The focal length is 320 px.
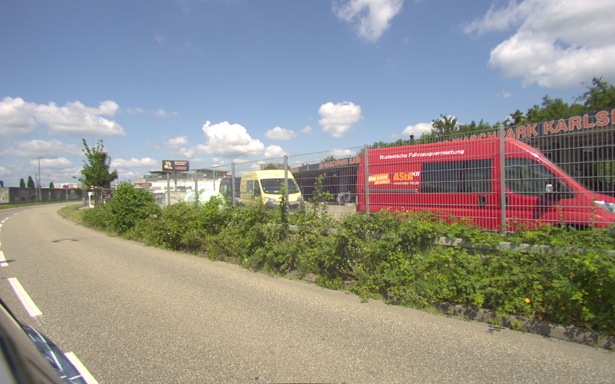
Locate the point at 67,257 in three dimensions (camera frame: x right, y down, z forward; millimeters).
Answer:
(-5971, 1653, 8120)

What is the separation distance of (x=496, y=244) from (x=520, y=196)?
2483 mm

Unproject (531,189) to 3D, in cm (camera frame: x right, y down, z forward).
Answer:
(348, -2, 487)

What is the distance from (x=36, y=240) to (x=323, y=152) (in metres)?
11.5

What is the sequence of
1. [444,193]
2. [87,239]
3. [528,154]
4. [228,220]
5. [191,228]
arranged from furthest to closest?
[87,239]
[191,228]
[228,220]
[444,193]
[528,154]

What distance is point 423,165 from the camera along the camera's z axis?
583cm

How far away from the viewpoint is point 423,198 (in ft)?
23.2

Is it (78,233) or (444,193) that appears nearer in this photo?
(444,193)

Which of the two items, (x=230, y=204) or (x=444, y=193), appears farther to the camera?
(x=230, y=204)

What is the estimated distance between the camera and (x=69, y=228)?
17.1 metres

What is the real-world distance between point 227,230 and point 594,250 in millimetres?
6661

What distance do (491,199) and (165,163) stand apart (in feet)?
119

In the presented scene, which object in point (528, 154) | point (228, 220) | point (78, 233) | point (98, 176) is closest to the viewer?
point (528, 154)

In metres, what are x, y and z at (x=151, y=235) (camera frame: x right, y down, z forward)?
(-4.69, 1.33, 9.92)

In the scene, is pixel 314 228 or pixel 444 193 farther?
pixel 444 193

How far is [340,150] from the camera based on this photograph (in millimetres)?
7319

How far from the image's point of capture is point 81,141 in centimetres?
2607

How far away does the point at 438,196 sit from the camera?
691 centimetres

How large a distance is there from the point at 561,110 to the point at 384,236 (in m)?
65.4

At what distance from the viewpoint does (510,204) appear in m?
5.94

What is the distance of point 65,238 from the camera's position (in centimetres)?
1221

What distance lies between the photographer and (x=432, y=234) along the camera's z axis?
459cm

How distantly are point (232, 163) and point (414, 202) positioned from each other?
5.74 m
